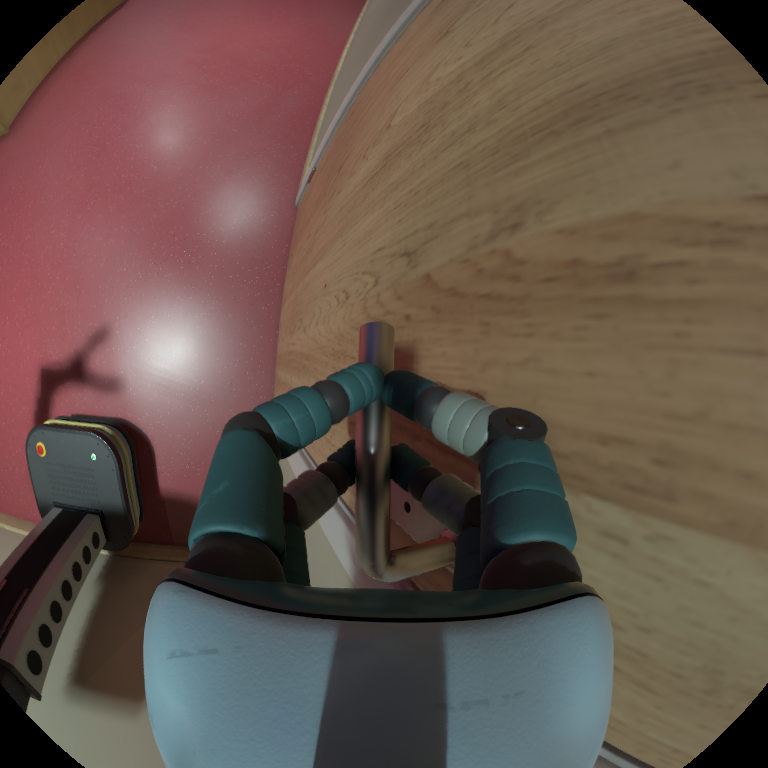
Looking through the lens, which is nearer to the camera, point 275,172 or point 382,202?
point 382,202

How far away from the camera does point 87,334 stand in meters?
0.68

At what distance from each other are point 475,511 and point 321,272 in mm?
477

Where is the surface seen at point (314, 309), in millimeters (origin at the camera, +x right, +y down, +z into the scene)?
(-124, -133, 501)

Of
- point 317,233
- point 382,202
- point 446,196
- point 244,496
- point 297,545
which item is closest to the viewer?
point 244,496

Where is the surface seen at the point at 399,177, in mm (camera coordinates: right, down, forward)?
(15, -202, 237)

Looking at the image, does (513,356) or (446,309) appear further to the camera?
(446,309)

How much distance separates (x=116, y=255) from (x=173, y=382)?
0.57 meters

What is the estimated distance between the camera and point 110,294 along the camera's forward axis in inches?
28.11

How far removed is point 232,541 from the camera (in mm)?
40

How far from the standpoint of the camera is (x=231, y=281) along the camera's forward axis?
3.075ft

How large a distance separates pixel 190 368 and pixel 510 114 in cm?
111.1

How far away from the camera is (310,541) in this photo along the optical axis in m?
0.47

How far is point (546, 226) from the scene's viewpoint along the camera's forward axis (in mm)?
106

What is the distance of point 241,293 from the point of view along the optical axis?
0.96 metres

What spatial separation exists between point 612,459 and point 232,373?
1.10 metres

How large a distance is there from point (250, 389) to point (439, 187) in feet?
3.29

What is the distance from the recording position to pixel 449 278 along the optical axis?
6.75 inches

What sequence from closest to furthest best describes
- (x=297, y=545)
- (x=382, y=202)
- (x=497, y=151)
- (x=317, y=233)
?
1. (x=297, y=545)
2. (x=497, y=151)
3. (x=382, y=202)
4. (x=317, y=233)

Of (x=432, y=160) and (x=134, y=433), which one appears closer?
(x=432, y=160)

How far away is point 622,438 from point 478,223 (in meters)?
0.14

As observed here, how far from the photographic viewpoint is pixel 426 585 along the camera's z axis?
17.0 centimetres

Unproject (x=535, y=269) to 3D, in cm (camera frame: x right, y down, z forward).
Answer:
(6.9, -5.2, 11.5)
